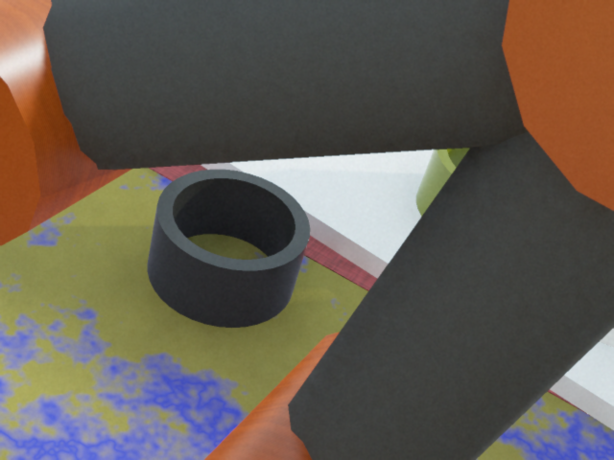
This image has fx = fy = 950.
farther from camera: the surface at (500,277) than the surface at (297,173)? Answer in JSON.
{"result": false}
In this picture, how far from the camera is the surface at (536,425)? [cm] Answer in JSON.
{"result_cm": 57.1}
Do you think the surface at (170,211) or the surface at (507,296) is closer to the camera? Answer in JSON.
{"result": "surface at (507,296)"}
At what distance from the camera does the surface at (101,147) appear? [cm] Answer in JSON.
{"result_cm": 30.4}
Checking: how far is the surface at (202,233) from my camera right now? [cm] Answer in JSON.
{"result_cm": 63.3}
